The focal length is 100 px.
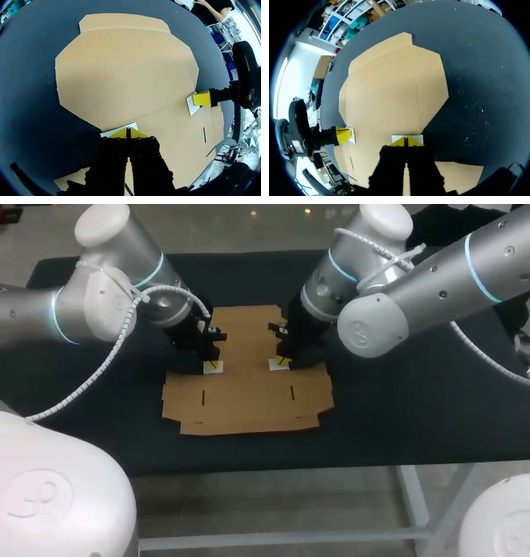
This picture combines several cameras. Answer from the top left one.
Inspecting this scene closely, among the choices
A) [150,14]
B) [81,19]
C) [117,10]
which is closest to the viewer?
[81,19]

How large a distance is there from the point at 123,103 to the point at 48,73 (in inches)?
4.02

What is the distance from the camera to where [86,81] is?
0.329 feet

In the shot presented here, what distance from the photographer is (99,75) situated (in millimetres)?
106

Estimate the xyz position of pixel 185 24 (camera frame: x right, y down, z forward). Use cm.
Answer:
(18.3, -23.9, 21.7)

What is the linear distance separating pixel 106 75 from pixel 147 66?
0.06 m

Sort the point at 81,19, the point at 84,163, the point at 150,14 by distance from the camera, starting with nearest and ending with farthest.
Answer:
the point at 84,163 → the point at 81,19 → the point at 150,14

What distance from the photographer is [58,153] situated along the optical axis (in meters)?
0.08

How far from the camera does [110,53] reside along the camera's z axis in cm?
11.5

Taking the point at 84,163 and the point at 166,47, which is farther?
the point at 166,47

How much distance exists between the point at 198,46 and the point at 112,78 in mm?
290

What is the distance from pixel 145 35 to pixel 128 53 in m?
0.06

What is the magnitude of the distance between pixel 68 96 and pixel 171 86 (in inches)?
5.57

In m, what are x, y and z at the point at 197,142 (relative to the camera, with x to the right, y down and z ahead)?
(0.135, 0.092, 0.150)

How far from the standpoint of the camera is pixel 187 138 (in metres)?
0.14

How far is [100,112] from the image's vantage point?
0.10m

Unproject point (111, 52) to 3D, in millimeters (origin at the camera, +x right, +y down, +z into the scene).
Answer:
(-25, -58, 115)

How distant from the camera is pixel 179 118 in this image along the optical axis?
138 mm

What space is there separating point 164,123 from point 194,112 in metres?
0.08

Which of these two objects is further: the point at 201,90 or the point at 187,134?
the point at 201,90

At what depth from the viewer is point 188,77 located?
0.526ft

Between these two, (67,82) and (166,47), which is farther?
(166,47)

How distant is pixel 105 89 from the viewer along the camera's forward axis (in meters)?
0.11
